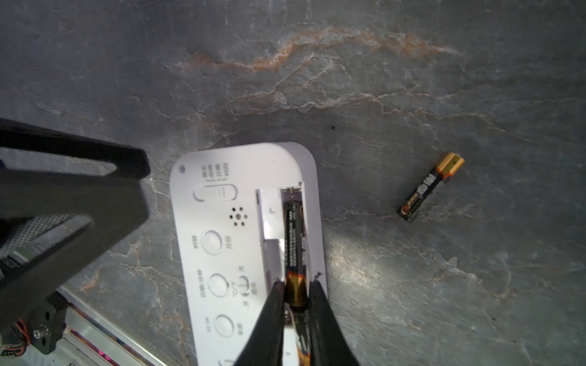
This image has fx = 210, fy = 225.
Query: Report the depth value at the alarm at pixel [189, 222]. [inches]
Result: The depth is 4.3 in.
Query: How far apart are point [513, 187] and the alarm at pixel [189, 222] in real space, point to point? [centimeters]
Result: About 17.8 cm apart.
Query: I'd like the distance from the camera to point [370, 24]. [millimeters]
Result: Roughly 120 mm from the viewpoint.
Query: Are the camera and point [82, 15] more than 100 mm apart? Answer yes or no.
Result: yes
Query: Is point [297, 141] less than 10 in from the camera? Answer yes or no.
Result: yes
